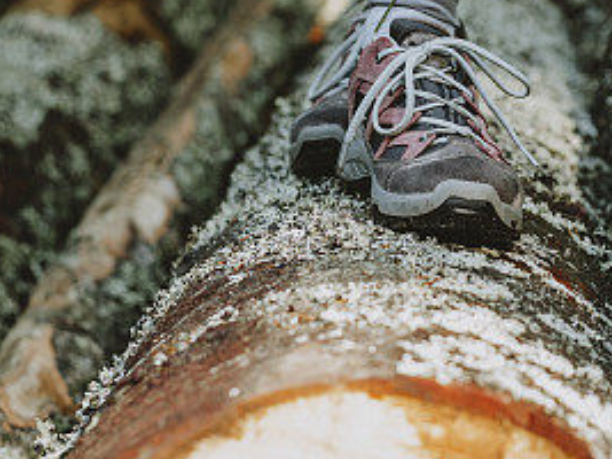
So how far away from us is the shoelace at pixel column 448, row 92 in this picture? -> 93.1 cm.
